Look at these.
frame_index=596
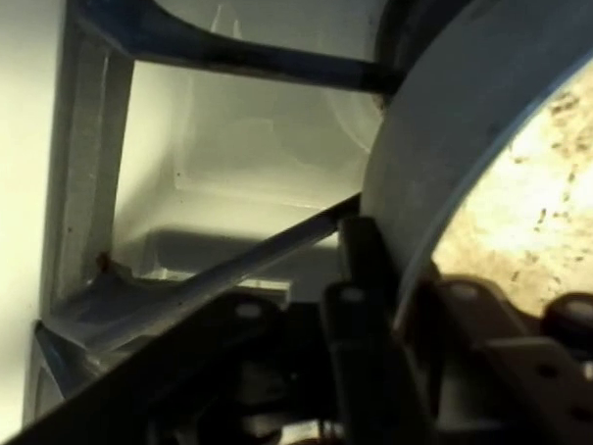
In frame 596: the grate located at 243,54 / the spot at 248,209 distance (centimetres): 8.9
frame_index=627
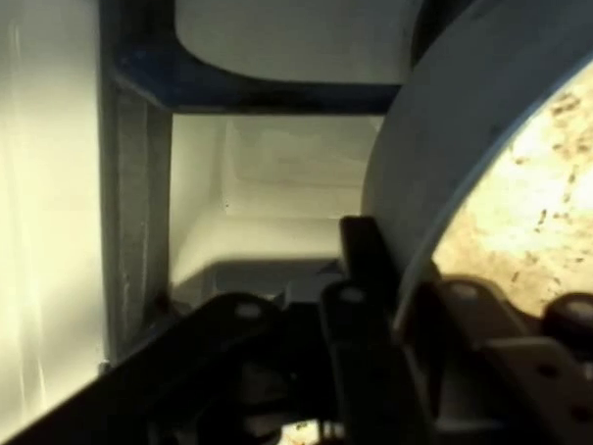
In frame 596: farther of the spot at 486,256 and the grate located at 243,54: spot at 486,256
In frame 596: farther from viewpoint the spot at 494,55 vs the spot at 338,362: spot at 494,55
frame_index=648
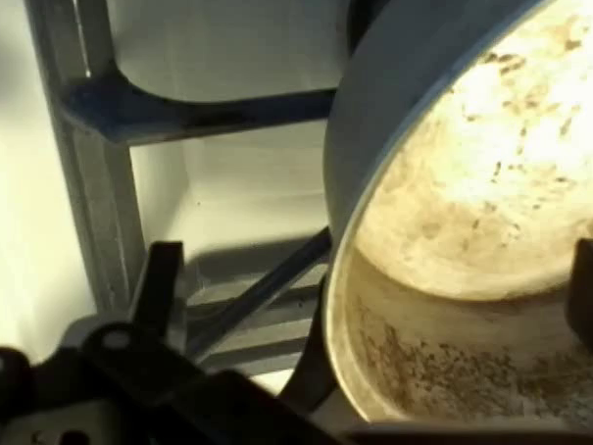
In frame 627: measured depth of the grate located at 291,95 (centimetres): 17.5
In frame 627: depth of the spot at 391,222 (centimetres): 14.8
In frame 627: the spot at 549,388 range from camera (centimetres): 9.8
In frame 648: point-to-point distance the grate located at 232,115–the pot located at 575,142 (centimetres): 10.0
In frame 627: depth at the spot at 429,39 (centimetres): 21.8
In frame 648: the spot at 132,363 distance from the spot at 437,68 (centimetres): 7.3
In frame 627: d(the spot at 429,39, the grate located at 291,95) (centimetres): 6.4
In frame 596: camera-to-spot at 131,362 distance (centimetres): 10.8
